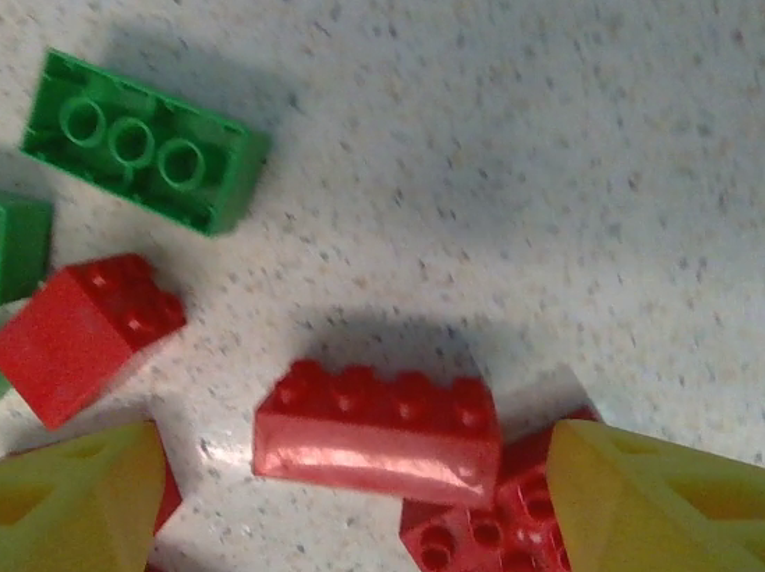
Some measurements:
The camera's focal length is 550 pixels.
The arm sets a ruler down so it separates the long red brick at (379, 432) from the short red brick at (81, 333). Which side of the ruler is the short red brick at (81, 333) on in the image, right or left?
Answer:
left
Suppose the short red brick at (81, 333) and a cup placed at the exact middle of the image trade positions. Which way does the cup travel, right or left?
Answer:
left
